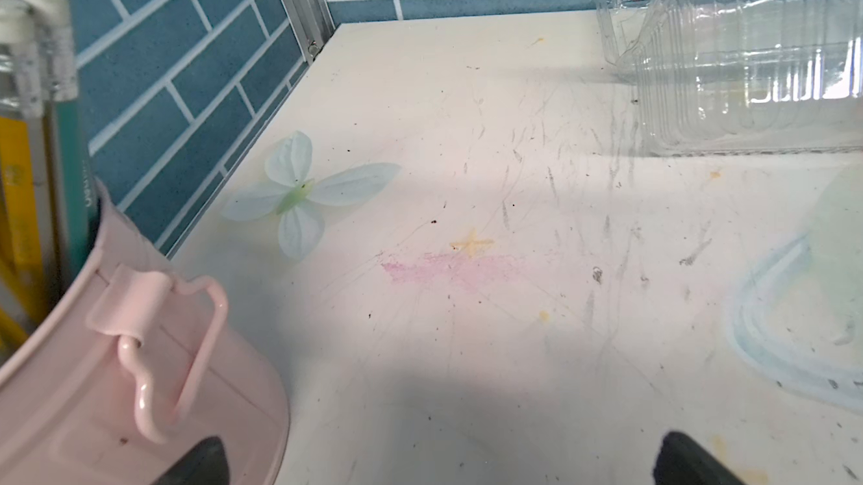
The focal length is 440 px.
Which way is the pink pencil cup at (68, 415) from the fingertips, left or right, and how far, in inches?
Approximately 3.4 inches to the left.
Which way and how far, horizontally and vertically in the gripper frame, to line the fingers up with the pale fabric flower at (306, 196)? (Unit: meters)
The alignment correction needed for the pale fabric flower at (306, 196) in the gripper's own frame is 0.089 meters to the left and 0.044 meters down.
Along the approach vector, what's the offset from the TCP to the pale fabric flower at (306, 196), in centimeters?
Around 18.7 centimeters to go.
